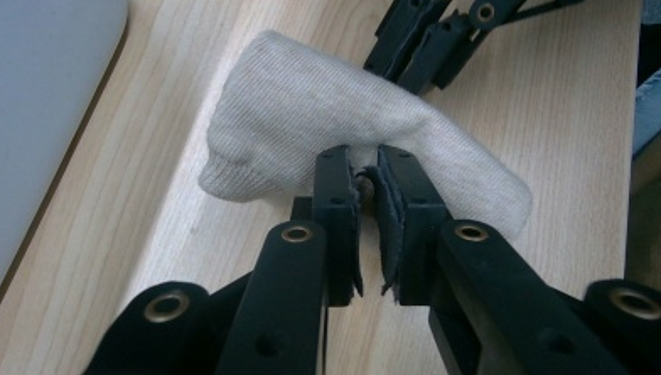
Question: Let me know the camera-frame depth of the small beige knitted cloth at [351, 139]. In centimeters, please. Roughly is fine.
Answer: about 10 cm

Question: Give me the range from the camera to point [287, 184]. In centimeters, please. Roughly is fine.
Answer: about 12 cm

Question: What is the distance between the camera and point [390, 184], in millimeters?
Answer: about 93 mm

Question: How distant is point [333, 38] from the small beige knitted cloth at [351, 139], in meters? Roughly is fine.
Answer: about 0.08 m

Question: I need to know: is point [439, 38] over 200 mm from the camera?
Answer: no

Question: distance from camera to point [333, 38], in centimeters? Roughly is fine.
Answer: about 16 cm

